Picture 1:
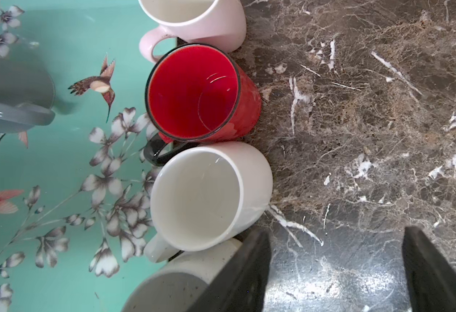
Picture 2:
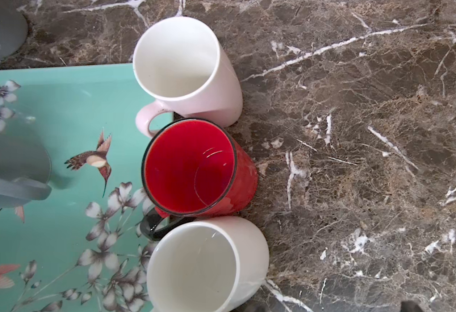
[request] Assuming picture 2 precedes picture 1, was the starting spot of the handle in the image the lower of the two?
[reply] yes
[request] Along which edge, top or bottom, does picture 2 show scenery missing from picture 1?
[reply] top
